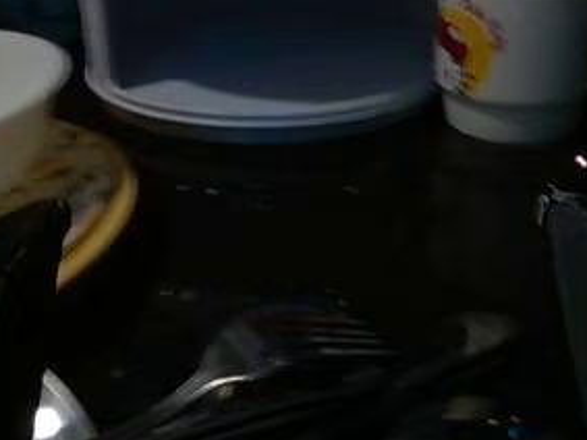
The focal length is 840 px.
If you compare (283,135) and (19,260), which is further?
(283,135)

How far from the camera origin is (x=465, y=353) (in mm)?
275

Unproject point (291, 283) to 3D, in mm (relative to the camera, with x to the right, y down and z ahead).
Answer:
(-1, 24, 335)

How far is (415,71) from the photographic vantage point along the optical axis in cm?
47.4

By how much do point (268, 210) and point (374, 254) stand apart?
0.062 m

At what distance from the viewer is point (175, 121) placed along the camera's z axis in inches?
18.14

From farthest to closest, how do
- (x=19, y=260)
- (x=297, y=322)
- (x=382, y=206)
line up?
(x=382, y=206), (x=297, y=322), (x=19, y=260)

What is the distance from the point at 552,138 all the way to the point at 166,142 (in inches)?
8.16

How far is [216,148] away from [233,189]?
2.07 inches

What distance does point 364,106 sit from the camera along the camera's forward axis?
459 mm

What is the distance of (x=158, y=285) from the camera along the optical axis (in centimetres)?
33.3

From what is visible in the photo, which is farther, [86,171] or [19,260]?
[86,171]

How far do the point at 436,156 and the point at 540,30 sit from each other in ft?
0.271

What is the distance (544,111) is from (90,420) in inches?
10.77

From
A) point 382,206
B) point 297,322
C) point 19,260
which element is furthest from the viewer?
point 382,206

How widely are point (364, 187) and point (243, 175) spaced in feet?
0.206

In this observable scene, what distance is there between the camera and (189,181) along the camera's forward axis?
42.1 centimetres

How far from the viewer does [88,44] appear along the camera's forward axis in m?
0.477

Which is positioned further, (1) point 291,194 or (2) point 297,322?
(1) point 291,194

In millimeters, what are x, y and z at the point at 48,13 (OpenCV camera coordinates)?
(-175, -147, 576)

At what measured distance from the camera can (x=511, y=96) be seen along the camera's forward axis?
421 millimetres

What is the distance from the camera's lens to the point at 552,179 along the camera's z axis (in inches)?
16.29

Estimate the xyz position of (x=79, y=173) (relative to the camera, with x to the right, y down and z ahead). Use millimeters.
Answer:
(-95, -21, 367)
